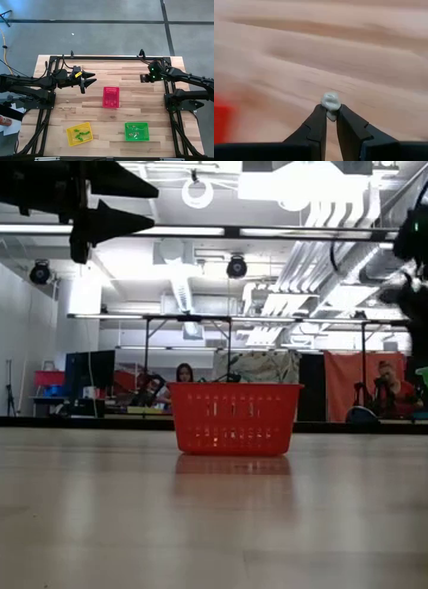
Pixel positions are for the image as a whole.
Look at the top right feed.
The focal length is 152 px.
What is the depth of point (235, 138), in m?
0.247
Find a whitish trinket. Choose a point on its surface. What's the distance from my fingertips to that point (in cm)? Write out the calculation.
Where the fingertips would meet: at (333, 110), depth ≈ 10.9 cm
Whitish trinket: at (330, 100), depth ≈ 10.0 cm
Ahead = object depth − fingertip depth = 10.0 − 10.9 = -0.9 cm
Right of the fingertips ≈ -0.3 cm
Down from the fingertips ≈ -0.8 cm
Straight-line distance = √(ahead² + right² + down²) = √((-0.9)² + (-0.3)² + (-0.8)²) = 1.2 cm
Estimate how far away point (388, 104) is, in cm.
16.7
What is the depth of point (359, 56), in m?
0.180
